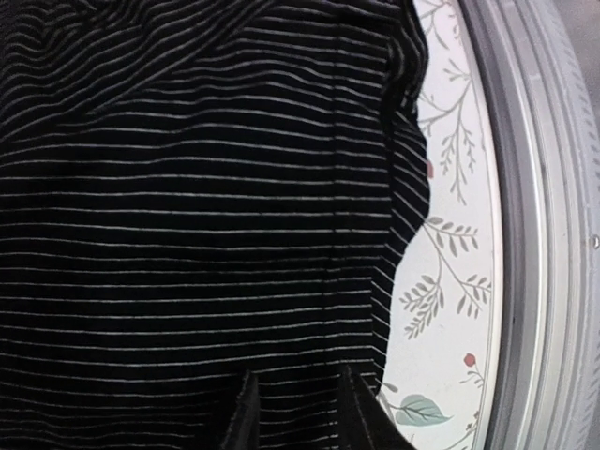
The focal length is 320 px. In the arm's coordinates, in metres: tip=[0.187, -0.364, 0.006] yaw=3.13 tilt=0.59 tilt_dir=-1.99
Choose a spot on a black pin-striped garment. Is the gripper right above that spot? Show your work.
Black pin-striped garment: at (216, 189)
Going straight down, the gripper lands at: (294, 376)
Offset right in the image ≈ -0.026 m
Offset up in the image ≈ 0.061 m
Image right, in the arm's axes = (cos(yaw), sin(yaw)) = (cos(3.13), sin(3.13)) = (-1.000, 0.012)
Image up, in the arm's axes = (-sin(yaw), cos(yaw)) = (-0.012, -1.000)
Move = offset right * image right + offset up * image up = -0.026 * (-1.000, 0.012) + 0.061 * (-0.012, -1.000) = (0.025, -0.061) m
Goal = tip + move = (0.187, -0.364) + (0.025, -0.061) = (0.212, -0.425) m
Distance to move = sqrt(0.025^2 + (-0.061)^2) = 0.066 m
Lined up (within 0.02 m)? 0.066 >= 0.02, so no
